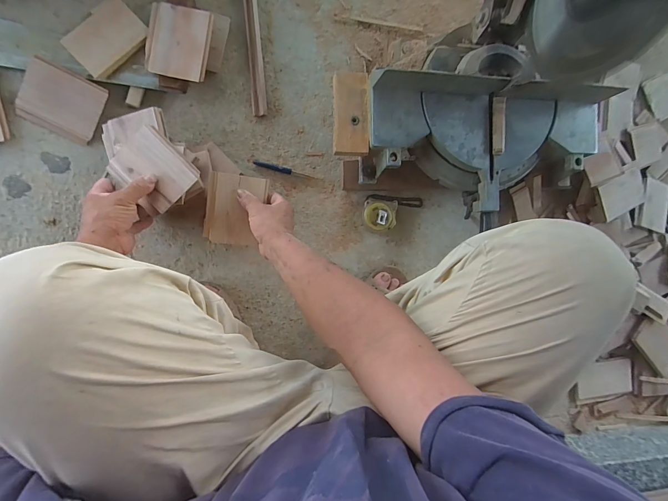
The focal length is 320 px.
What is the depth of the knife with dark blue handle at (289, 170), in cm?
62.6
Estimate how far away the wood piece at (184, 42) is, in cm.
55.0
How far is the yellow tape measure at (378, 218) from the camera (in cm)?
64.7
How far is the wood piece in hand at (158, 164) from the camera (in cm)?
50.4
